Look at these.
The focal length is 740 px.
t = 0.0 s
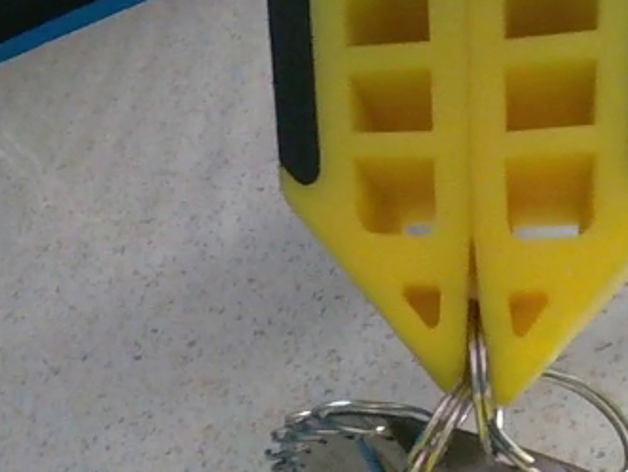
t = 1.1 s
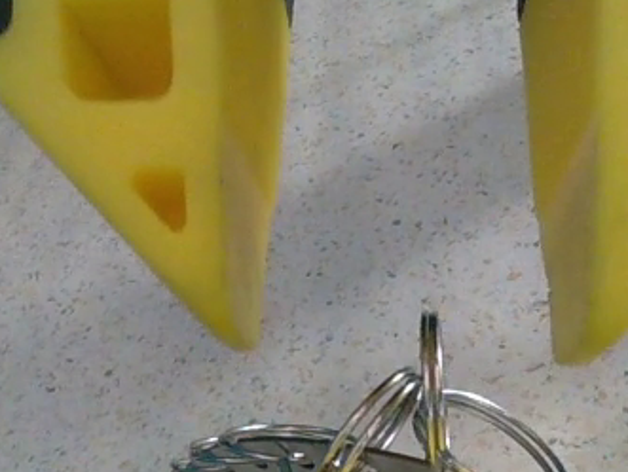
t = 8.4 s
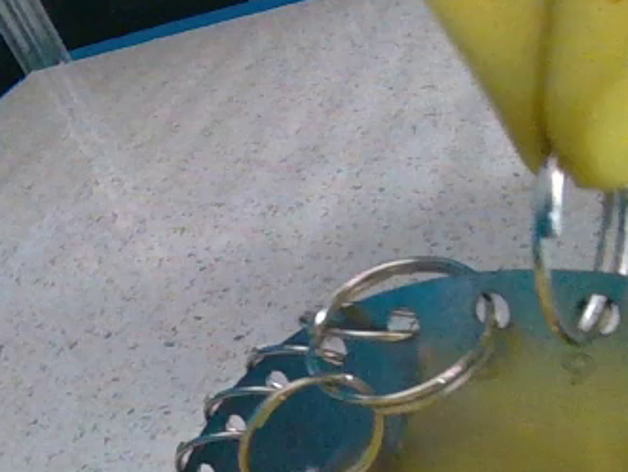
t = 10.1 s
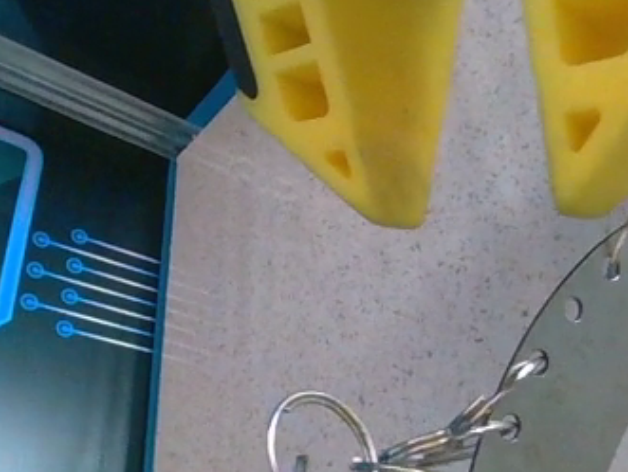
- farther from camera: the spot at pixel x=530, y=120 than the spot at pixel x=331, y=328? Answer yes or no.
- No
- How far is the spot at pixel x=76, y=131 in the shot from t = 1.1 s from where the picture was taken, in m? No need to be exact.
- 0.07 m
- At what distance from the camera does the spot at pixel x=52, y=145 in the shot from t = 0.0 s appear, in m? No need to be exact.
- 0.56 m
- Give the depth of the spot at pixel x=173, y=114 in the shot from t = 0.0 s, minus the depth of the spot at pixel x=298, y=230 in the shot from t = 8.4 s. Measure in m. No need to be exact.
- 0.17 m
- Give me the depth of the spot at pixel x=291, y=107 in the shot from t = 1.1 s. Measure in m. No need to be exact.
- 0.41 m
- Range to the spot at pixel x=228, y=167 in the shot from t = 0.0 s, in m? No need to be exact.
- 0.43 m
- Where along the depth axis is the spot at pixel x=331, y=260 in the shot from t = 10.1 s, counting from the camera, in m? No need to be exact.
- 0.54 m
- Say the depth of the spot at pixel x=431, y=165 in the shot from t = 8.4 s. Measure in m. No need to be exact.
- 0.34 m
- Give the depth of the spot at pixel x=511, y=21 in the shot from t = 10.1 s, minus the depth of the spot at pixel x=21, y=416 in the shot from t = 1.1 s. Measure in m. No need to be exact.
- 0.14 m
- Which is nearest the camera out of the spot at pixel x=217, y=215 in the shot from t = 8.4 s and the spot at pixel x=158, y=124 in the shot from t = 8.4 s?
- The spot at pixel x=217, y=215 in the shot from t = 8.4 s
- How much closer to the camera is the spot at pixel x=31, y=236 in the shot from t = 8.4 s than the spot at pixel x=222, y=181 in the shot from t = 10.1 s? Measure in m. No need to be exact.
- 0.31 m
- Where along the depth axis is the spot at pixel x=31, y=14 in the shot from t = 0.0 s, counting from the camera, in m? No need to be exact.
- 0.76 m
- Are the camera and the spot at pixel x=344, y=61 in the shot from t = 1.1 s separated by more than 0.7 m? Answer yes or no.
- No
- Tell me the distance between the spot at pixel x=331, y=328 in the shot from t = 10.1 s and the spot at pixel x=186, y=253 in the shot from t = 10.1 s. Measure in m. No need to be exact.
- 0.29 m
